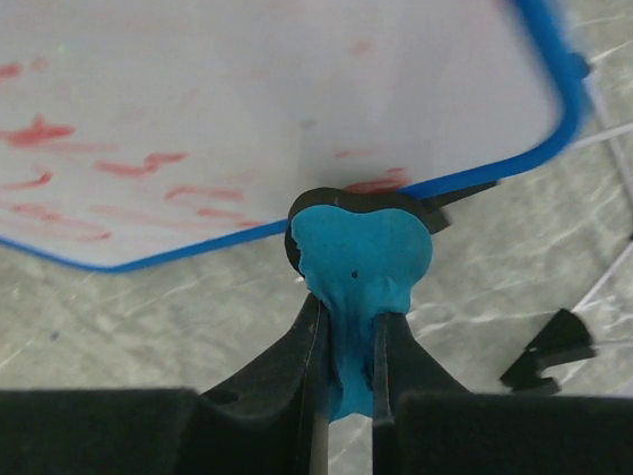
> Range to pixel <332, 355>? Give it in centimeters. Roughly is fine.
12 centimeters
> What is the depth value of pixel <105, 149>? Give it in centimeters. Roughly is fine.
14 centimeters
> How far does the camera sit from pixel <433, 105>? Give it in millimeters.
100 millimeters
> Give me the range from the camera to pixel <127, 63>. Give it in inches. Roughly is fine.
4 inches
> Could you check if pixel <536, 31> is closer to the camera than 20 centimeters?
yes
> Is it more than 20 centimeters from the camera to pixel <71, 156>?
no
